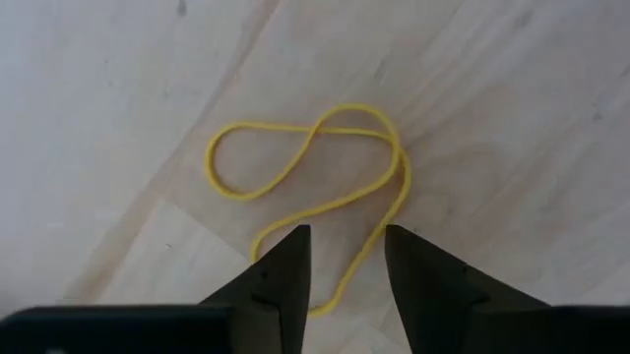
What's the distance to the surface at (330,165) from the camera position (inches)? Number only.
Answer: 4.3
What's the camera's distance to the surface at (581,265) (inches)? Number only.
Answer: 4.1
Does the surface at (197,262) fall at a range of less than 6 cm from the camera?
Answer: No.
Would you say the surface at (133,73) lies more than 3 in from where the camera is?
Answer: Yes.
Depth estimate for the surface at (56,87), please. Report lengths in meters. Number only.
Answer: 0.119
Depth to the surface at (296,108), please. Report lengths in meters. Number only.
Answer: 0.107
